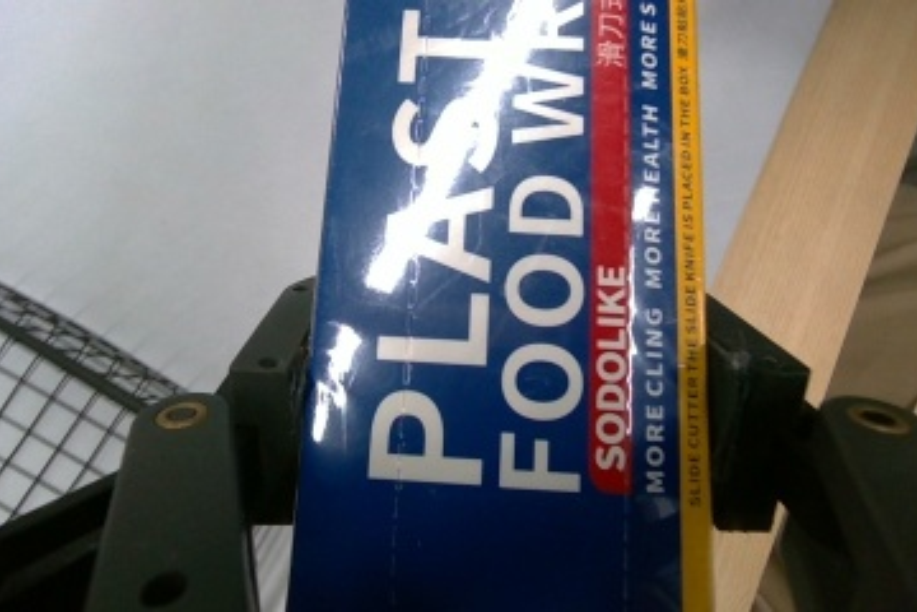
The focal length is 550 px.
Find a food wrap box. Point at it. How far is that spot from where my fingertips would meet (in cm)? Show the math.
Where the fingertips would meet: pixel (483, 337), depth ~ 11.2 cm
Food wrap box: pixel (505, 478), depth ~ 7.2 cm
Forward = object depth - fingertip depth = 7.2 - 11.2 = -4.0 cm
Right of the fingertips ~ -0.1 cm
Down from the fingertips ~ 1.6 cm
Straight-line distance = sqrt(forward**2 + right**2 + down**2) = sqrt((-4.0)**2 + (-0.1)**2 + 1.6**2) = 4.3 cm
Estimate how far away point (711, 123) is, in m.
0.256
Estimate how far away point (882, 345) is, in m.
0.257
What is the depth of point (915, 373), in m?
0.248
